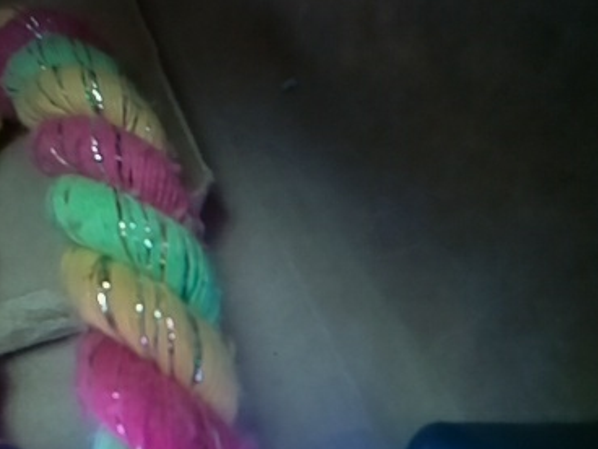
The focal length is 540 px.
Can you tell how far the spot at pixel x=593, y=82 is from the camera? Reply in plain English. -> Maybe 0.101 m.
What depth does the camera see the spot at pixel x=324, y=38 at? Reply in plain English. -> I'd estimate 0.101 m.
Camera-to-spot at pixel x=499, y=57 range? Reply in plain English. -> Roughly 0.101 m from the viewpoint.
